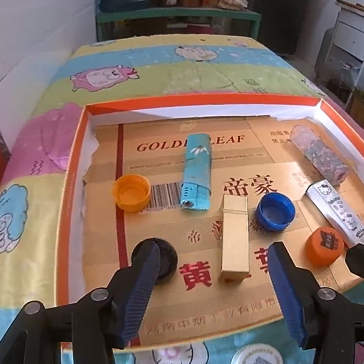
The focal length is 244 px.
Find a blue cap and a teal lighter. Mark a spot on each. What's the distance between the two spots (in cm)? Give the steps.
Blue cap: pixel (275, 211), depth ≈ 19.2 cm
Teal lighter: pixel (197, 171), depth ≈ 19.9 cm
Offset in the image plane ≈ 7.1 cm
Depth offset = 19.9 - 19.2 = 0.7 cm
Total distance = √(offset in the image plane² + depth offset²) = √(7.1² + 0.7²) = 7.1 cm
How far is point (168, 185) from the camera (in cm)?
20.1
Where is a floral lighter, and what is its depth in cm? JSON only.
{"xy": [318, 153], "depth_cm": 23.4}
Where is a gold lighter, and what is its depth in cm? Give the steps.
Pixel: (234, 239)
Edge pixels: (222, 237), (249, 238)
Size in pixels = √((249 - 222)² + (238 - 237)²) = 27 px
Physical size ≈ 1.8 cm
Depth = focal length × physical size / size in pixels = 244 × 1.8 / 27 = 16.3 cm
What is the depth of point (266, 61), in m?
0.472
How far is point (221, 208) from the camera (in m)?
0.187
